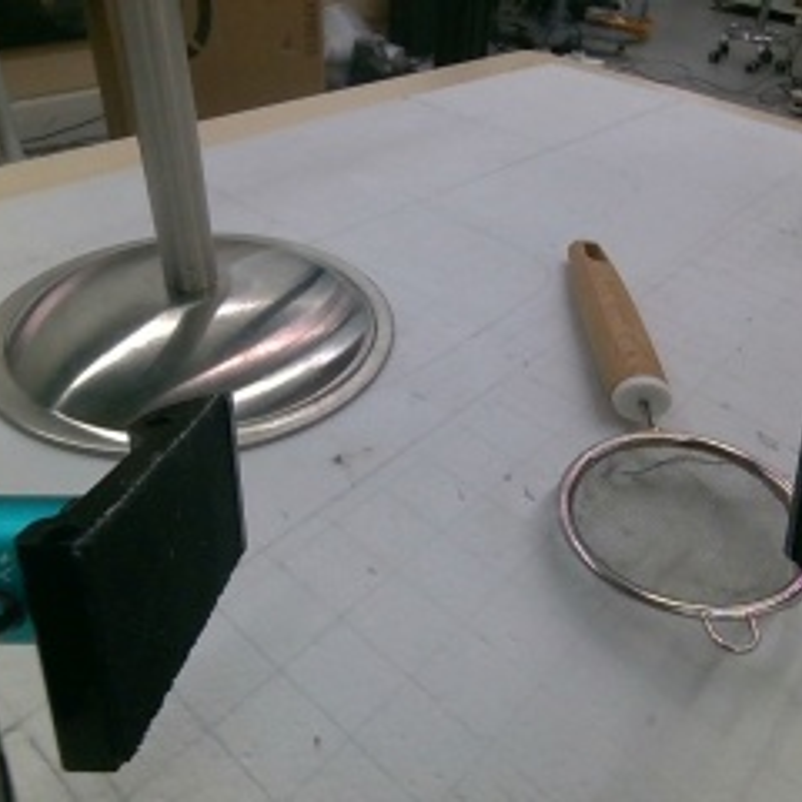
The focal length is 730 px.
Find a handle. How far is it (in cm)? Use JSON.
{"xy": [623, 352], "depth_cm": 25.2}
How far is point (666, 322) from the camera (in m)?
0.308
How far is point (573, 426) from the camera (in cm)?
24.9
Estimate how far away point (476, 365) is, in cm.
27.1
